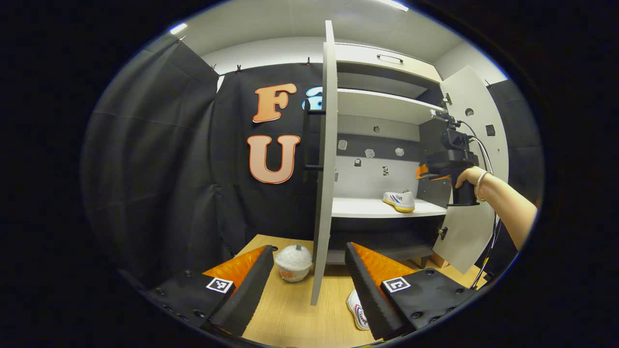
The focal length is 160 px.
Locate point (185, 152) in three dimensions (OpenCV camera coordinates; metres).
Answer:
(-0.705, -0.155, 0.665)

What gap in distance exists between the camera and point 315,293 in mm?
244

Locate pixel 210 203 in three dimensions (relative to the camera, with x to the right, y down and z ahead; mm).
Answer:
(-608, 184, 800)

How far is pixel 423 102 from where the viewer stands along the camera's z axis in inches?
16.68

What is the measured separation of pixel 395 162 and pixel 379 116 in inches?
11.16

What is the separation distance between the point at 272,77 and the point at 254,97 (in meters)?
0.23

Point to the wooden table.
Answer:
(290, 309)

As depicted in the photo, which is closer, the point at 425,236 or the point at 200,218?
the point at 425,236

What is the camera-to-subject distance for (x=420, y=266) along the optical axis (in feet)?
1.58

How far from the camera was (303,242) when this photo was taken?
2.860ft

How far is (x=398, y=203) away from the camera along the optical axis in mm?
464

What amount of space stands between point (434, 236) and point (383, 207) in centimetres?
31.4

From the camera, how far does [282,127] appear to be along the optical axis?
87.1 cm

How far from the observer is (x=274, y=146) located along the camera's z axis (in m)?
0.88

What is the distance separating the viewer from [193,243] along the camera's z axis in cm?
65.1

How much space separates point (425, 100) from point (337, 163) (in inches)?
25.21

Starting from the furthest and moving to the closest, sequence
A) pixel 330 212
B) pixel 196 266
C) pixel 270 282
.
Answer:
pixel 196 266
pixel 270 282
pixel 330 212

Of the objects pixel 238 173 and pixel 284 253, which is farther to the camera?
pixel 238 173
